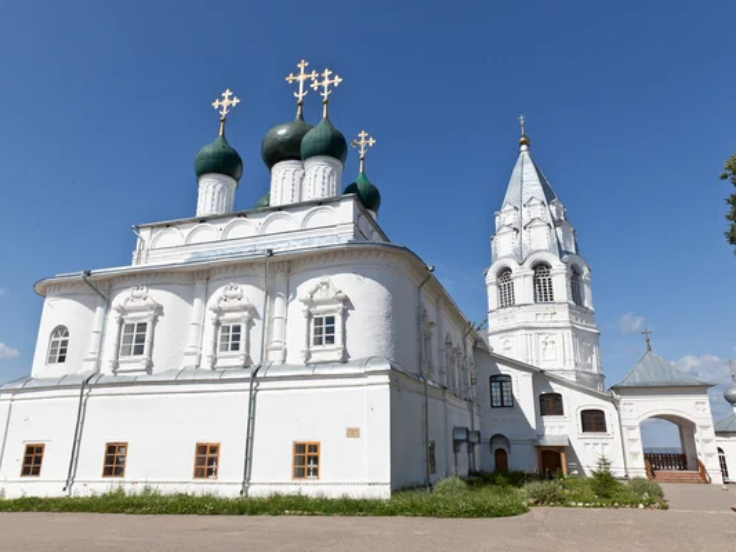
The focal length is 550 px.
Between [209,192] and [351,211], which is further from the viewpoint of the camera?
[209,192]

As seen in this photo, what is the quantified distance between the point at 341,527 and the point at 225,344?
284 inches

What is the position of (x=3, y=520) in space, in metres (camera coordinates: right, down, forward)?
(-7.32, 4.92, 11.21)

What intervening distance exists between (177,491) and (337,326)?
5690 mm

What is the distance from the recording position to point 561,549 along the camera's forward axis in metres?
7.64

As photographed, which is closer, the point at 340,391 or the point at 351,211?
the point at 340,391

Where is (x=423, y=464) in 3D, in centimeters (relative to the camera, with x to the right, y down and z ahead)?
(144, 491, 1438)

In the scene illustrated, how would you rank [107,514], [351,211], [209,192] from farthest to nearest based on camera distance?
[209,192] > [351,211] > [107,514]

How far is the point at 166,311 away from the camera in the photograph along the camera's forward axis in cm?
1621

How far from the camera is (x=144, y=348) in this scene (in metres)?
16.0

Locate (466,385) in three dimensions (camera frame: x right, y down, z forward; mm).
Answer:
(4043, 4523, 22727)

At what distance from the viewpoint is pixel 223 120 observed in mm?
21173

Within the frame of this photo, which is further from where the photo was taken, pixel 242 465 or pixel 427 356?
pixel 427 356

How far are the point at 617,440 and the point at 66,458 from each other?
838 inches

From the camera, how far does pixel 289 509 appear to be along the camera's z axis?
38.2 feet

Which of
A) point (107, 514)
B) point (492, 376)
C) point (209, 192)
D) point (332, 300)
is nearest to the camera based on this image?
point (107, 514)

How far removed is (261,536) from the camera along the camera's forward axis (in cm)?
885

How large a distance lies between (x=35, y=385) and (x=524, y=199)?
91.6ft

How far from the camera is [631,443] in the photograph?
79.1 feet

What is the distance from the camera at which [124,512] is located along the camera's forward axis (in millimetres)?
12106

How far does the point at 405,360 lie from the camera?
14.9 metres

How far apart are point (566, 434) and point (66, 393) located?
786 inches

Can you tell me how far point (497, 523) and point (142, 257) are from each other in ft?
48.8
